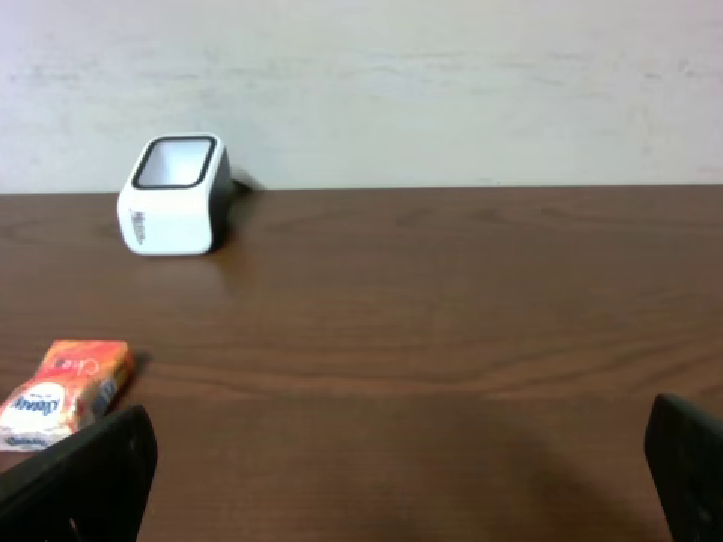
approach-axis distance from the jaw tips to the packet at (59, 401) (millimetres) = 148
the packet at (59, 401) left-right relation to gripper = left
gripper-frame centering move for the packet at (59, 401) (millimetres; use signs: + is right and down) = [-191, 113]
